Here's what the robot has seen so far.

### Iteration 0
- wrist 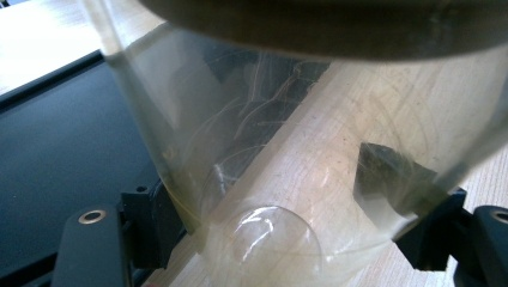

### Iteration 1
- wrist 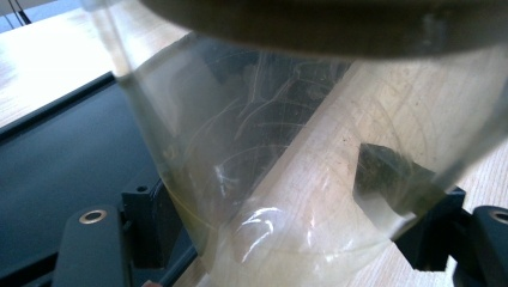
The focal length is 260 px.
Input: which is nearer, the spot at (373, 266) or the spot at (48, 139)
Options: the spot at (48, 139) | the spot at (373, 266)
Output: the spot at (373, 266)
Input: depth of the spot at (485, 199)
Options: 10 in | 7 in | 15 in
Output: 7 in
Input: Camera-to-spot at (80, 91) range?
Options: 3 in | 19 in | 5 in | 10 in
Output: 10 in
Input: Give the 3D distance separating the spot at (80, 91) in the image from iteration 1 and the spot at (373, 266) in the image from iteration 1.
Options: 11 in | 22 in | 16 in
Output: 11 in
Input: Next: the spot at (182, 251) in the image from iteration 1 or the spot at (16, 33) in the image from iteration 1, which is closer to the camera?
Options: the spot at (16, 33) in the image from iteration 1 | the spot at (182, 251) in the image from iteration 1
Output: the spot at (182, 251) in the image from iteration 1
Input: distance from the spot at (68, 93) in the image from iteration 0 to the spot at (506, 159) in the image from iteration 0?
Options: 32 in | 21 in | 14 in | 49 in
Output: 14 in
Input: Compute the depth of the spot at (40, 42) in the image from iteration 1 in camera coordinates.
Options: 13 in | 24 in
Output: 13 in
